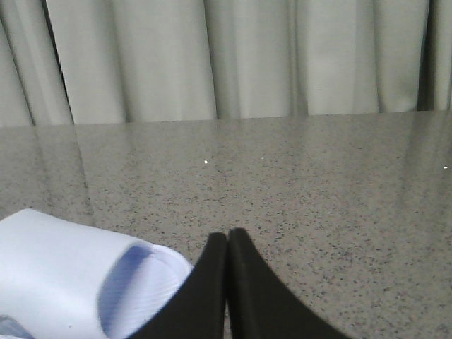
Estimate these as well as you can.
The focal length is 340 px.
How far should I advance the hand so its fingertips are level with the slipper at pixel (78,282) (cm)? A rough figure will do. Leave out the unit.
5
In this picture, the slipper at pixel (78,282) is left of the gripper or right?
left
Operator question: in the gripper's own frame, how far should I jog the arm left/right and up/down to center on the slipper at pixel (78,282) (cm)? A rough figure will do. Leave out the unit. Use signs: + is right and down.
-8, 5
